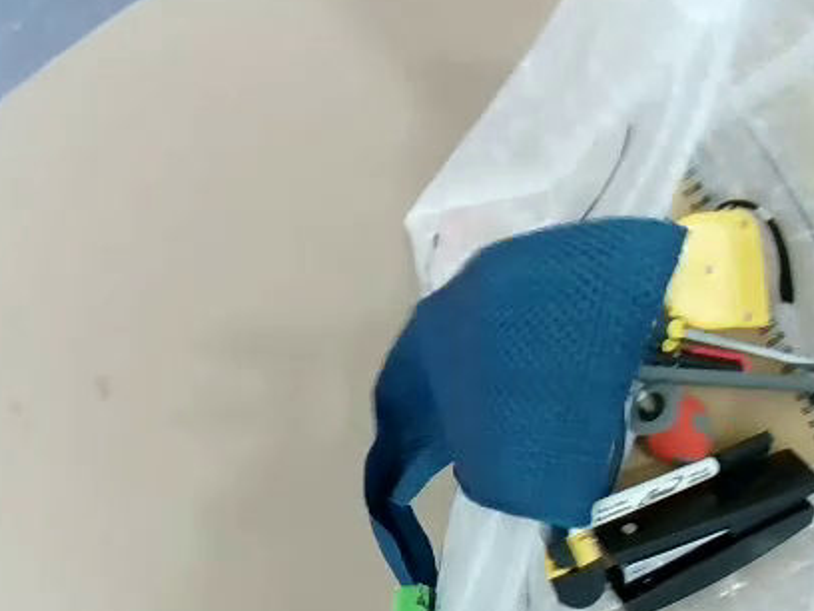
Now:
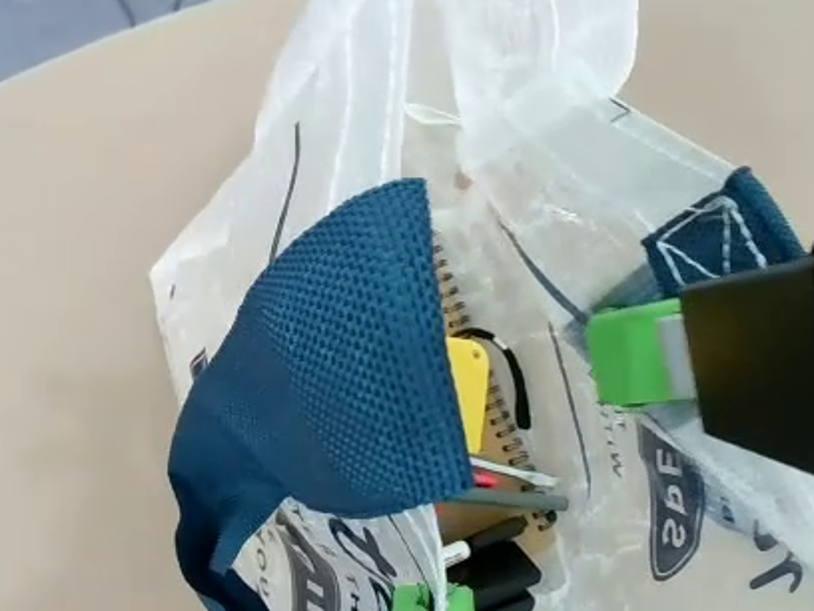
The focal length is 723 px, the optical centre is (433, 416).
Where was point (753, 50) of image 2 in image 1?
out of view
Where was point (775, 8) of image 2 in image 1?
out of view
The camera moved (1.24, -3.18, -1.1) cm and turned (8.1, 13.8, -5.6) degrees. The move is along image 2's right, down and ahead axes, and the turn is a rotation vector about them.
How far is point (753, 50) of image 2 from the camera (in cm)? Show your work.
Match in image 1: out of view, so can't triangulate
Depth ≈ 51.5 cm
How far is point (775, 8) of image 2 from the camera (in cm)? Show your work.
Match in image 1: out of view, so can't triangulate
Depth ≈ 53.0 cm
